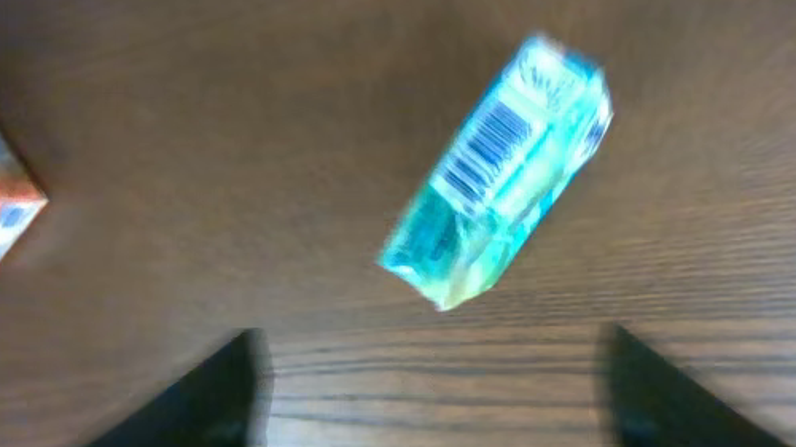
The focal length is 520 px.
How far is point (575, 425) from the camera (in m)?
0.18
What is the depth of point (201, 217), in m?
0.23
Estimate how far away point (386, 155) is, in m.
0.20
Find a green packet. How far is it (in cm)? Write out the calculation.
Location: (532, 131)
Opposite edges: (417, 288), (586, 59)
Size in the image = sqrt((586 - 417)^2 + (288 - 59)^2) = 285 px
True size ≈ 7.4 cm
Distance from the camera = focal length * true size / size in the image = 520 * 7.4 / 285 = 13.5 cm
